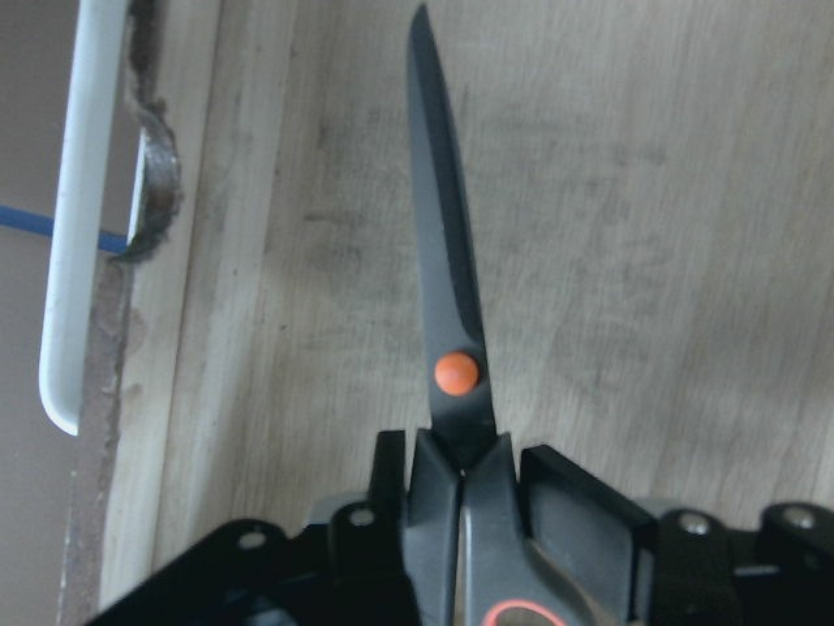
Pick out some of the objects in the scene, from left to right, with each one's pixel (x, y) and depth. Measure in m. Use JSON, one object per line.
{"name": "blue cable", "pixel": [12, 218], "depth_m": 0.311}
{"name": "white plastic handle", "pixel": [100, 24], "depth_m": 0.184}

